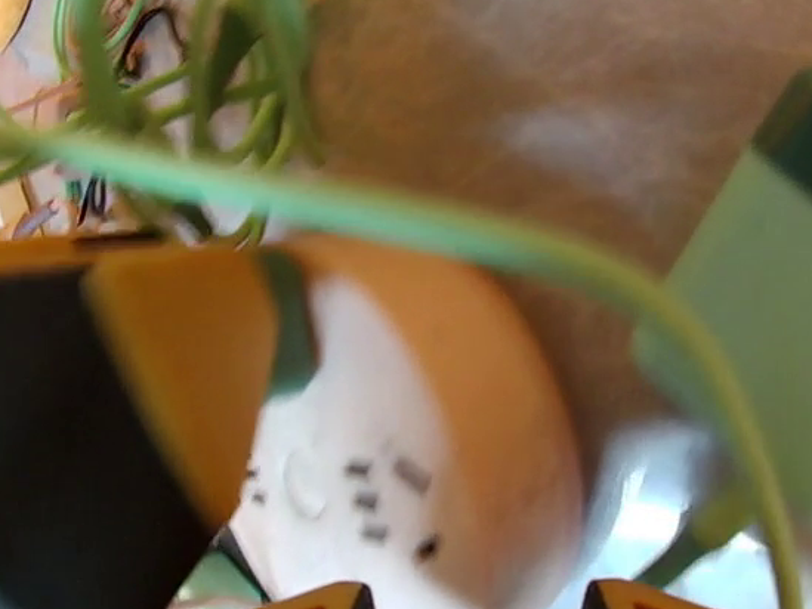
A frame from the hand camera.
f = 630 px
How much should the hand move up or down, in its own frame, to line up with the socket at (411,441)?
15 millimetres up.
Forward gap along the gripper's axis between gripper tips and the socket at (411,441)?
18 millimetres.
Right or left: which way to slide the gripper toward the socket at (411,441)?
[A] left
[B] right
[A]
